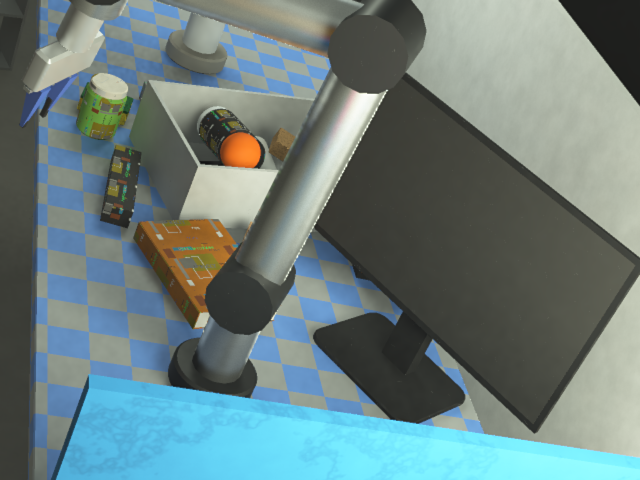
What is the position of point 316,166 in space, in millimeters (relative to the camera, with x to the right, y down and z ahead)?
(-4, -89, 1428)

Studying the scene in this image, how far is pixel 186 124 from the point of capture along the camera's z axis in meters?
2.152

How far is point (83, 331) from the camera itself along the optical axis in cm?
165.4

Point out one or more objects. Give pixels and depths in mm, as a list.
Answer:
- monitor (464, 266): 1710 mm
- jar (102, 106): 2032 mm

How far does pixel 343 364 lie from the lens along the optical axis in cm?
179.8

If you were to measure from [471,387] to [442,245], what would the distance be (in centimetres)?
61.2

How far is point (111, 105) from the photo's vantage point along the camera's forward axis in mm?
2035

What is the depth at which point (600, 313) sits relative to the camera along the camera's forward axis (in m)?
1.570

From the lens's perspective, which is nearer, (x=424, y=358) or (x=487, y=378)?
(x=487, y=378)

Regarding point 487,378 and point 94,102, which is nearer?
point 487,378

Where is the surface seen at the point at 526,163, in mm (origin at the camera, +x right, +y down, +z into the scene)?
(390, -145, 2237)

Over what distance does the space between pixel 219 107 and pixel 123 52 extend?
1.175ft

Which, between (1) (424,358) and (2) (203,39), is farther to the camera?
(2) (203,39)

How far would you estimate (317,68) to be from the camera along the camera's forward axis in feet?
8.754

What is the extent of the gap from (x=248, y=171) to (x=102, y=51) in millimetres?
579

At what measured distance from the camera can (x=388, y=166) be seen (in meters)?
1.777

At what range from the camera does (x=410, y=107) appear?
5.678 feet

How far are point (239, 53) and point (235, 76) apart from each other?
0.117m
